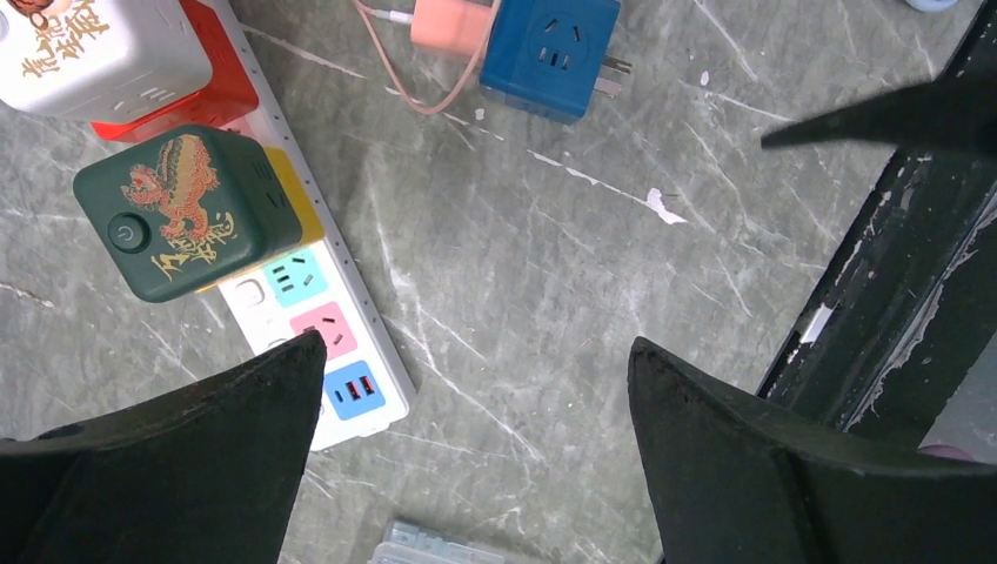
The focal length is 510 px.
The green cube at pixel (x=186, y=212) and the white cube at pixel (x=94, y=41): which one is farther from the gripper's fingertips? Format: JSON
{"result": "white cube"}
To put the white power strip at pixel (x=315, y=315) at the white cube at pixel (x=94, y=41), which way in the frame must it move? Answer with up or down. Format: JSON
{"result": "up"}
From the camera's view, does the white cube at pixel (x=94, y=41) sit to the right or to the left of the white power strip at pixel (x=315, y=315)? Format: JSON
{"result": "left"}
